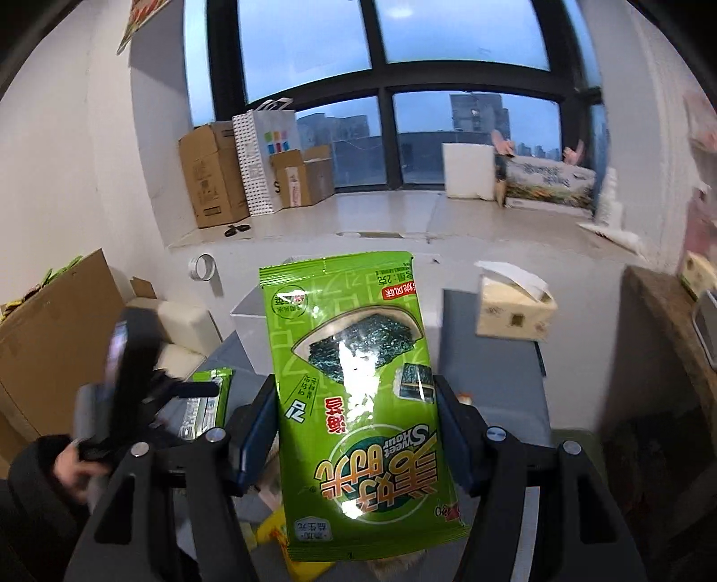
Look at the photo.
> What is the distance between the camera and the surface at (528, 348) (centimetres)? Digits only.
38.4
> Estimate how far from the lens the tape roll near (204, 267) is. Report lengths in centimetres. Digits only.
75.1
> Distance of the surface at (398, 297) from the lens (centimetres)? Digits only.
11.8
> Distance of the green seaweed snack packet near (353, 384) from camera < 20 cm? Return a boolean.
true
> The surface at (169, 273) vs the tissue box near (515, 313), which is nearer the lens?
tissue box near (515, 313)
